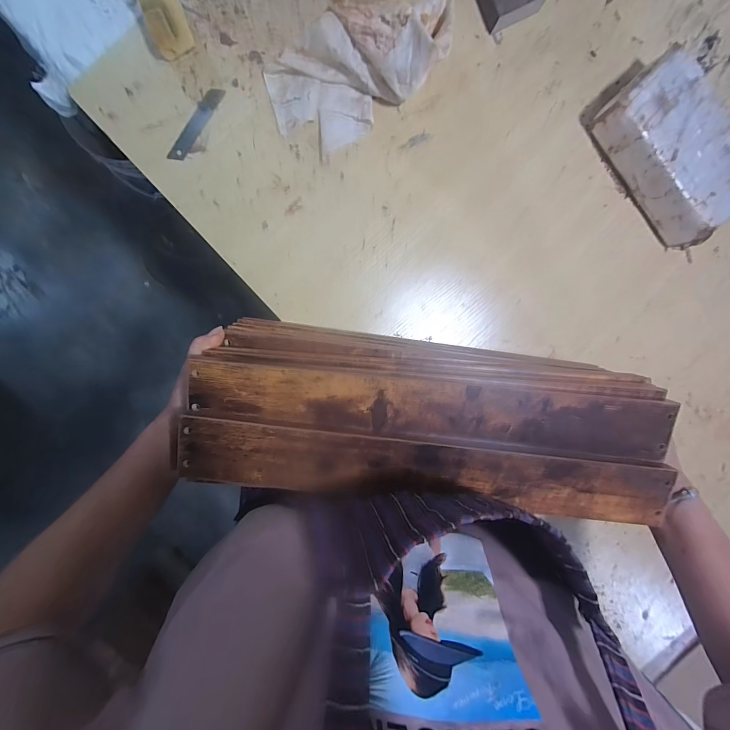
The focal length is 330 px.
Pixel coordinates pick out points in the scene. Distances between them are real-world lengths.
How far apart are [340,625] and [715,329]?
0.675 meters

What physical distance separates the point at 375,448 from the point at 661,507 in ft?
0.937

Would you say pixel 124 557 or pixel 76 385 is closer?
pixel 124 557

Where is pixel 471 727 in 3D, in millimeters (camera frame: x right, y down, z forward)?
(56, 190, 175)

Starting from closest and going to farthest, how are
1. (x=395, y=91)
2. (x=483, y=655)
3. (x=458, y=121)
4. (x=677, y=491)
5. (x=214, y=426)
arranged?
(x=483, y=655) → (x=214, y=426) → (x=677, y=491) → (x=395, y=91) → (x=458, y=121)

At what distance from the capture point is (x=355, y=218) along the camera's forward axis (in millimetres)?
428

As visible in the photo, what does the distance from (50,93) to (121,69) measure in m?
0.100

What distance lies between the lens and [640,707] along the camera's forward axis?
177mm

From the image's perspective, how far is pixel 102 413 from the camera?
1289mm

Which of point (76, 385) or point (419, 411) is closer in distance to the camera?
point (419, 411)

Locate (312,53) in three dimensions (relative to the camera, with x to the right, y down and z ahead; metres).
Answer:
(-0.059, -0.351, 0.376)

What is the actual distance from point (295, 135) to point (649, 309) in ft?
1.797

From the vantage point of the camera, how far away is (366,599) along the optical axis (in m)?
0.189

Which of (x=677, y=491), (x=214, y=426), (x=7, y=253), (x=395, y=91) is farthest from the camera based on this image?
(x=7, y=253)

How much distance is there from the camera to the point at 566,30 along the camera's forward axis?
16.82 inches

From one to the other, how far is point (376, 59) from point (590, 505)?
0.506 metres

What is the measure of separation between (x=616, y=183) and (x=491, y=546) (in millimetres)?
495

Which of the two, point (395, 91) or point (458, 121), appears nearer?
point (395, 91)

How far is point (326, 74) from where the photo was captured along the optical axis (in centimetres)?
38.8

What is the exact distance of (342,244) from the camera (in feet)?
1.414

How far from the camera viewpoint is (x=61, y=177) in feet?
3.761

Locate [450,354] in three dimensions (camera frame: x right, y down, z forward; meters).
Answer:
(0.100, -0.012, 0.393)

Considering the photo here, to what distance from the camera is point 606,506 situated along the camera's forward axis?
0.320 meters
